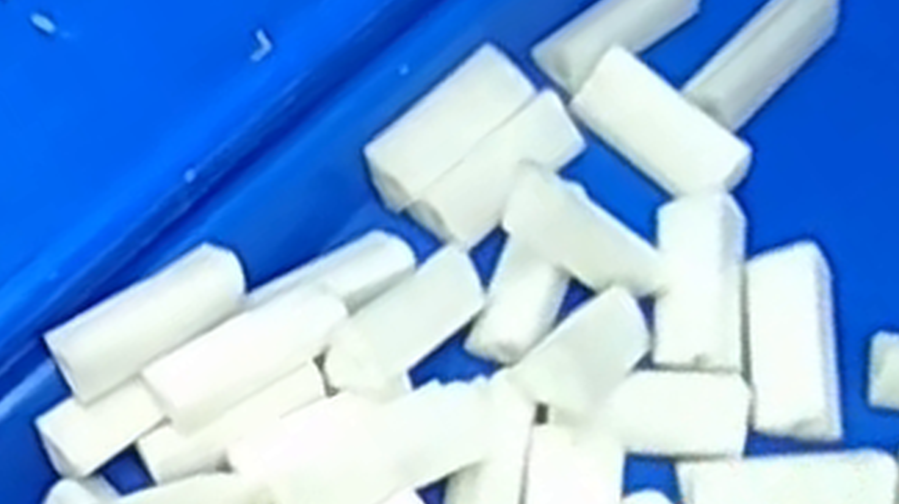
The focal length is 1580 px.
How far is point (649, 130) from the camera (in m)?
0.40
